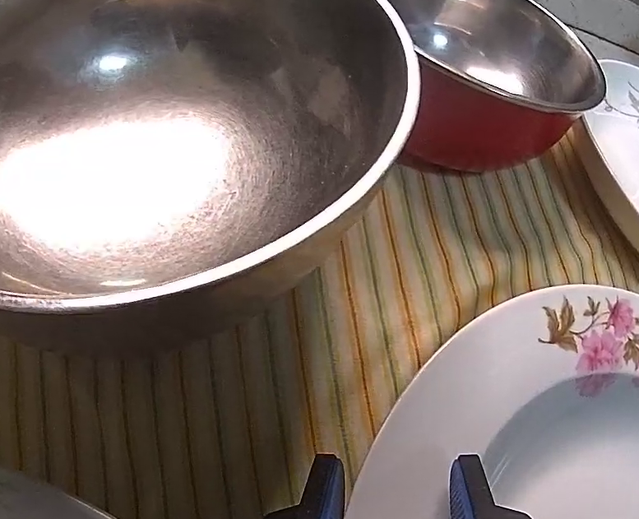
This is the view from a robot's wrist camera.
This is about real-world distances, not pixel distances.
Query: What's the length of the vector from point x=315, y=504 to point x=422, y=420? No need to be exact.
Result: 4 centimeters
Query: Would you say point x=161, y=185 or point x=422, y=420 is farther from the camera?
Result: point x=161, y=185
Query: How far off is point x=315, y=504 from whoever took this picture? No need to be exact.
Result: 9 centimeters
Query: Depth of point x=20, y=129 from the viewer? No need to be exact.
Result: 13 centimeters
Query: If I'm looking through this camera, how far away is point x=102, y=208? No need to be exact.
Result: 14 centimeters
Query: So how far away from us is point x=50, y=264 in this picture? No need to be exact.
Result: 13 centimeters
Query: Less than 10 centimeters from the camera: is that where point x=311, y=158 is?
Result: no
